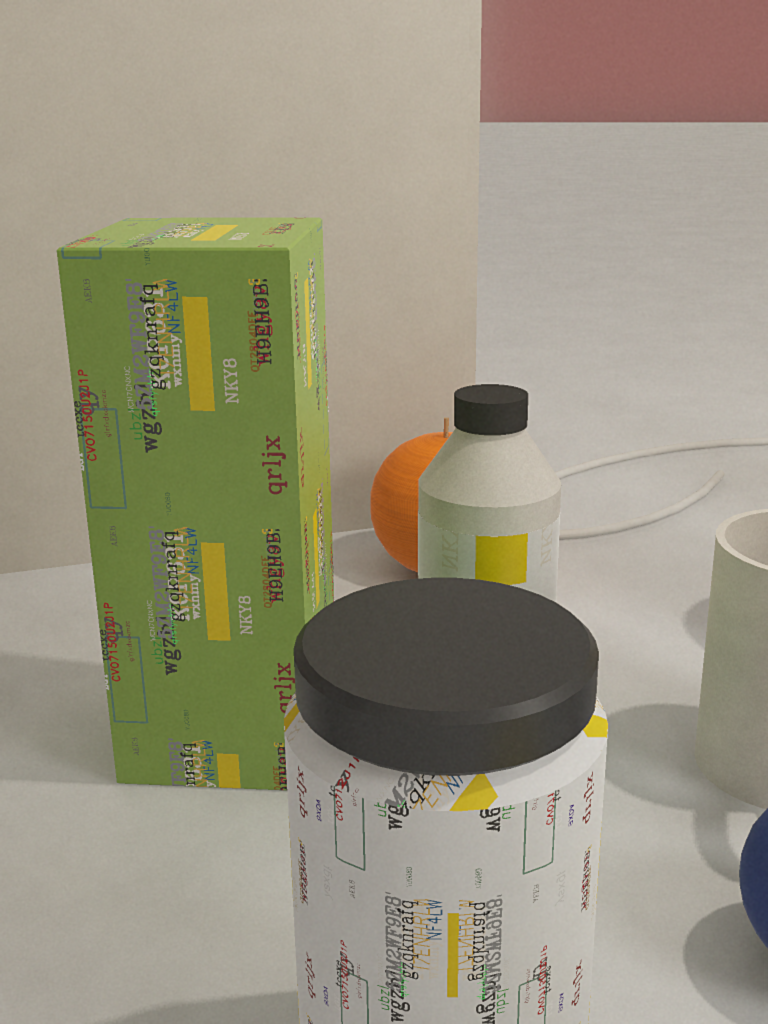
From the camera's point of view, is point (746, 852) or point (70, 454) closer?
point (746, 852)

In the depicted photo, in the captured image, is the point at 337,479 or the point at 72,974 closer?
the point at 72,974

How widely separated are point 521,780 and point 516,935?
37 mm

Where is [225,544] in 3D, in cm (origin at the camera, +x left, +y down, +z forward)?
(5.4, 1.1, 39.5)

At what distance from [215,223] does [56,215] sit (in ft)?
0.603

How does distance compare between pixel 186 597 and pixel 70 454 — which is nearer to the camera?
pixel 186 597

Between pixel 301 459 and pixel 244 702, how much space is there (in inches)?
3.65

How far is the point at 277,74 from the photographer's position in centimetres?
56.8

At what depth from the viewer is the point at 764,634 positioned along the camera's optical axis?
1.295 ft

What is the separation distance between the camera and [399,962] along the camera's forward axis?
249mm

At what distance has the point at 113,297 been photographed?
1.204 ft

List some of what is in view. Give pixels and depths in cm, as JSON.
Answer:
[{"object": "box", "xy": [202, 482], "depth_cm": 38.7}]

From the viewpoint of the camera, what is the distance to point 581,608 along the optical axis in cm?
56.8

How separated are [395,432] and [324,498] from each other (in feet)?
0.697

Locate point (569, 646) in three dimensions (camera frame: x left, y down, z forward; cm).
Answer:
(-4.1, 2.9, 25.5)

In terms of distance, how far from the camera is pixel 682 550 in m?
0.632

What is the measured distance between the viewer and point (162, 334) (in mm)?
370

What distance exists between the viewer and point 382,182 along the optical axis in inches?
23.66
